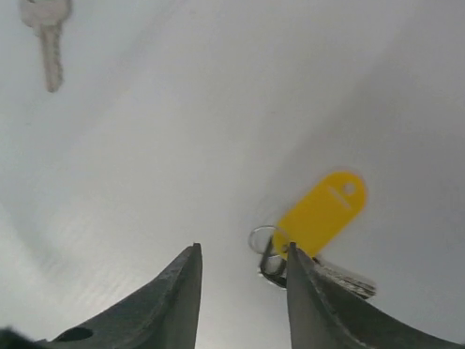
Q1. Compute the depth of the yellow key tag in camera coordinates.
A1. 18.5 cm

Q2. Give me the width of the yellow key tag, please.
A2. 2.2 cm

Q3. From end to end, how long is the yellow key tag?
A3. 5.0 cm

